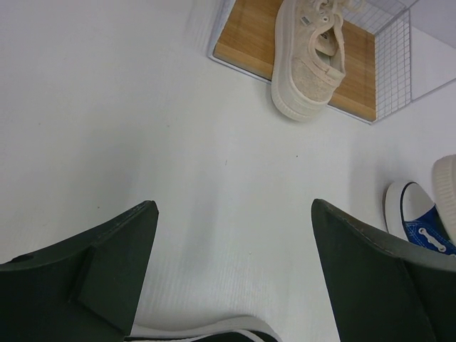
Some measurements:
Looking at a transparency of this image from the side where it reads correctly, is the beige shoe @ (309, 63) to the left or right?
right
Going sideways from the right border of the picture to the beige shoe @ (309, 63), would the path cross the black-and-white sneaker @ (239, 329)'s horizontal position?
no
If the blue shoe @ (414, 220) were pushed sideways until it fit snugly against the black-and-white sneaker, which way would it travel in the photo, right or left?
left
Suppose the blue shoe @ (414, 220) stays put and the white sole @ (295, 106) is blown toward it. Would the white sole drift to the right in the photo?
yes
